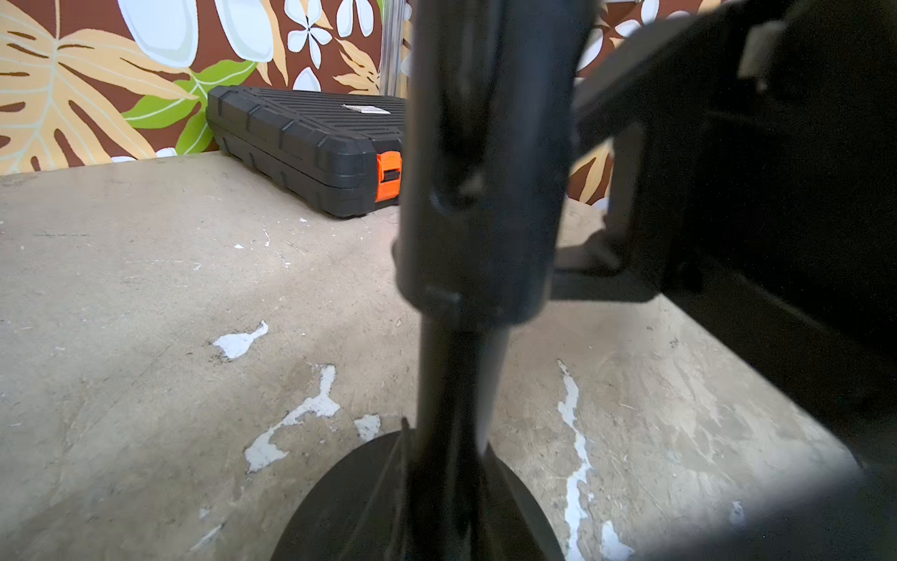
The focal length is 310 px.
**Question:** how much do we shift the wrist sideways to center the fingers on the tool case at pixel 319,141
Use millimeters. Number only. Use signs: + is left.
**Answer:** 124

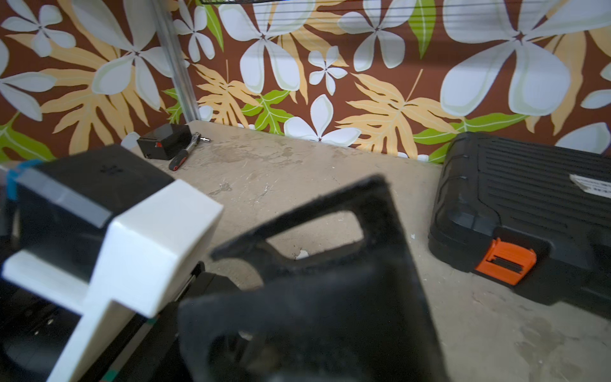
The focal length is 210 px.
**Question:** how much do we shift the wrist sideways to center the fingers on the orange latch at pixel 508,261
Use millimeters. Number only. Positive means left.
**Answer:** -215

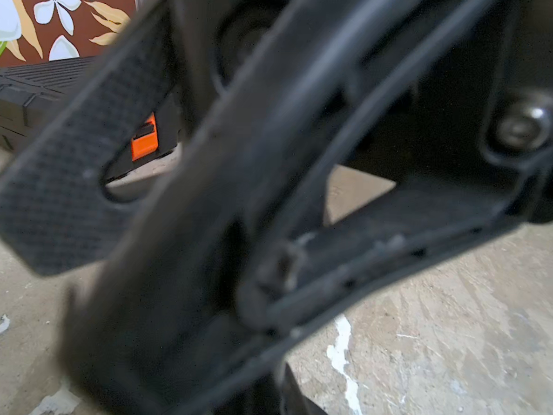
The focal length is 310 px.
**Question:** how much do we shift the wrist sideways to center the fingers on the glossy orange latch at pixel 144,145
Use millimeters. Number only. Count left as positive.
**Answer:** 116

